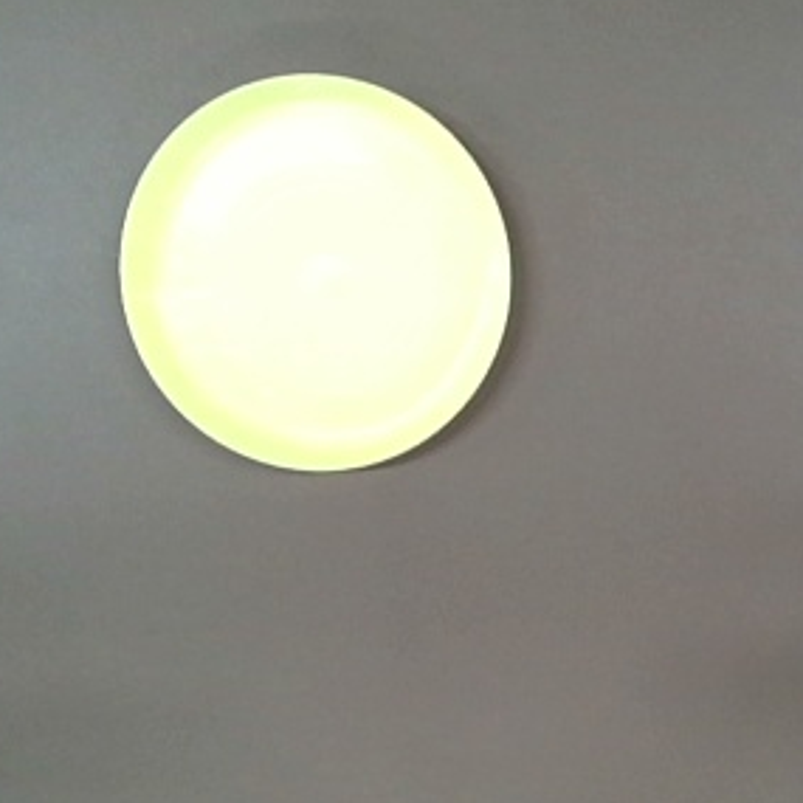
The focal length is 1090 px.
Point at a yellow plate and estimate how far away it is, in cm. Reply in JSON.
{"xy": [314, 260], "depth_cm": 53.1}
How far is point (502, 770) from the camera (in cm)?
57.1
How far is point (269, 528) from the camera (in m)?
0.554
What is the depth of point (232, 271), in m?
0.532
